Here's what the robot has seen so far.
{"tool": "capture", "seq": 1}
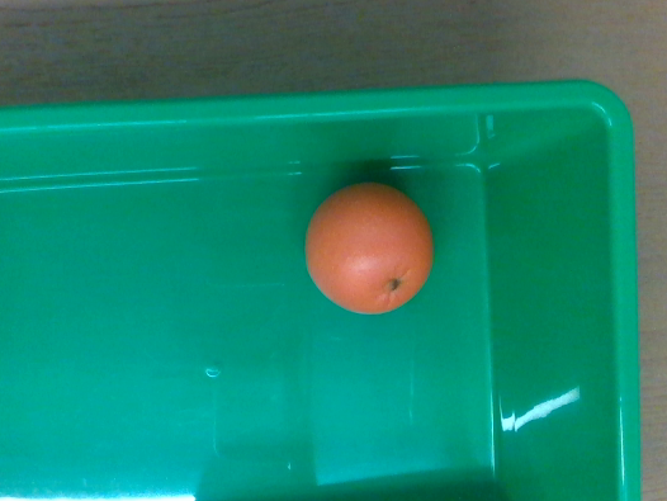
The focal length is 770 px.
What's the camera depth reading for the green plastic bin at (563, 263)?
about 0.395 metres

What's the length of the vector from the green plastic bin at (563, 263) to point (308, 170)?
about 0.156 metres

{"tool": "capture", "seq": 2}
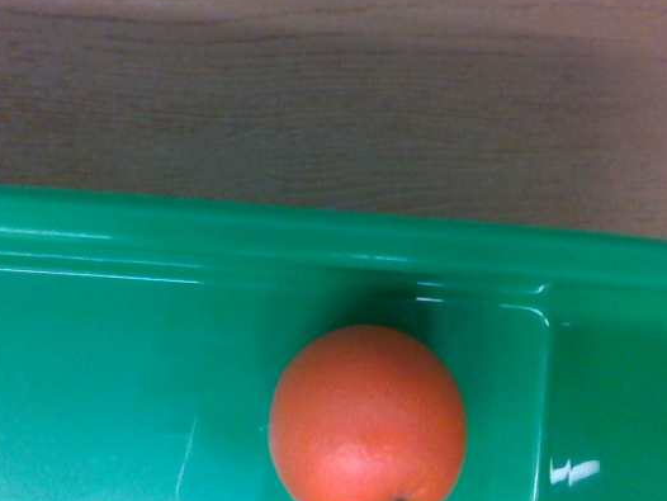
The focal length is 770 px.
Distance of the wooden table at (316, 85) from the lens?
about 0.312 metres

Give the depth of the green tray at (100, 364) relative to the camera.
about 0.310 metres

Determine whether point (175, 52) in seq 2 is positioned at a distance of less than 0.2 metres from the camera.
no

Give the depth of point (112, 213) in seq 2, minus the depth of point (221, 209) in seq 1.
-0.274 metres

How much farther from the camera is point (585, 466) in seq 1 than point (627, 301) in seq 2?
0.132 metres

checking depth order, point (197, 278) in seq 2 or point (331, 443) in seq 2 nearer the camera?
point (331, 443) in seq 2

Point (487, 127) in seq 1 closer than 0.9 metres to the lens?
yes

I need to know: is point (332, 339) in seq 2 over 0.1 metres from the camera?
yes

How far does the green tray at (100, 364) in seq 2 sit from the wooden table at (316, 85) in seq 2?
about 0.141 metres

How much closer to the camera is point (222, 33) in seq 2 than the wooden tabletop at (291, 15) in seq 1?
0.148 metres

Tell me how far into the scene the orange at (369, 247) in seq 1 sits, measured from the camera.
about 0.401 metres

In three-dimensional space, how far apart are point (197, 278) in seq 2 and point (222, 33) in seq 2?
about 0.098 metres

